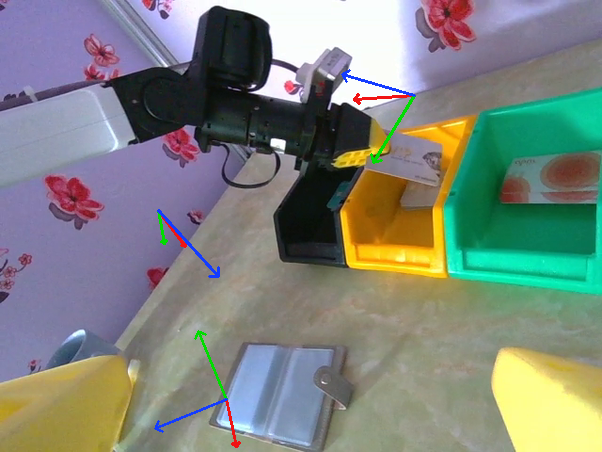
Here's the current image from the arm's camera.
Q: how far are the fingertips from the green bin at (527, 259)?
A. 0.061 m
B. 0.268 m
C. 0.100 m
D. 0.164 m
B.
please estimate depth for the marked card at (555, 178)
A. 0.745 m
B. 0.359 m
B.
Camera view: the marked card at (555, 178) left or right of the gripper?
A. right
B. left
A.
